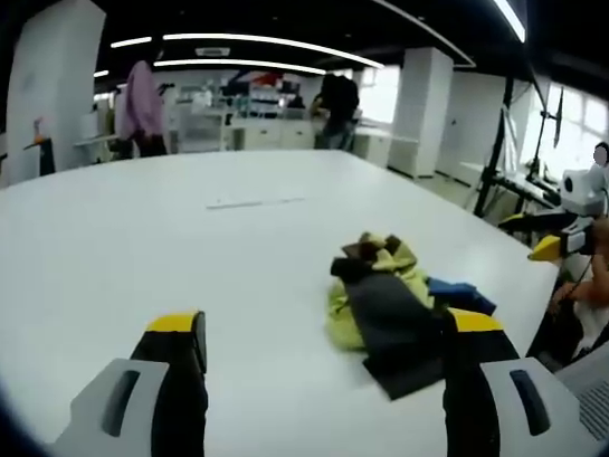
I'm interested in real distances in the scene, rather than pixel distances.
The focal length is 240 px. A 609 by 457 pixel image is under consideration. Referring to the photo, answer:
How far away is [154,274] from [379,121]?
530.4 cm

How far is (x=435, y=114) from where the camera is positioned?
356.6 centimetres

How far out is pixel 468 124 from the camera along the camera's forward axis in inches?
139.57

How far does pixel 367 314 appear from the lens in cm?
23.1

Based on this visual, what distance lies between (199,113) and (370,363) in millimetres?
2380

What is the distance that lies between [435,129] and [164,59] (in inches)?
236.29

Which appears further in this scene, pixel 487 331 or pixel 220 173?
pixel 220 173

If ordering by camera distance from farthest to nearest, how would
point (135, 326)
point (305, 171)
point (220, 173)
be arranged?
point (305, 171) > point (220, 173) > point (135, 326)

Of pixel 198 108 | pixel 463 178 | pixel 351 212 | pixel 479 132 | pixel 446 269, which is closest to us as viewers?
pixel 446 269

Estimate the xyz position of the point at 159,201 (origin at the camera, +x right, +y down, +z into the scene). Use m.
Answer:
(-0.374, -0.062, 0.524)

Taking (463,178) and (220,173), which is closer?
(220,173)

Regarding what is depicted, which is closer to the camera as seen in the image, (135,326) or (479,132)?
(135,326)

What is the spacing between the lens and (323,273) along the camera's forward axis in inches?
13.95

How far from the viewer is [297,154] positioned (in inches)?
42.68

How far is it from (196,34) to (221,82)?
1.678 meters

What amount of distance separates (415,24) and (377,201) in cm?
382.3

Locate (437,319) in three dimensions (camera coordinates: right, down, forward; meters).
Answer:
(0.145, 0.103, 0.220)

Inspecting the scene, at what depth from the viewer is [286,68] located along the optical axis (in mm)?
4913

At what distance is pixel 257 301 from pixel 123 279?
0.706ft

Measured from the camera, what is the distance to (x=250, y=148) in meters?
2.322

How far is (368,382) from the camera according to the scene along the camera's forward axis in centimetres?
19.7

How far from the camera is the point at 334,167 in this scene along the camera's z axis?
943 millimetres

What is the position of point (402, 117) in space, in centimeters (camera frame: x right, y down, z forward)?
(189.9, -215.2, 398.7)
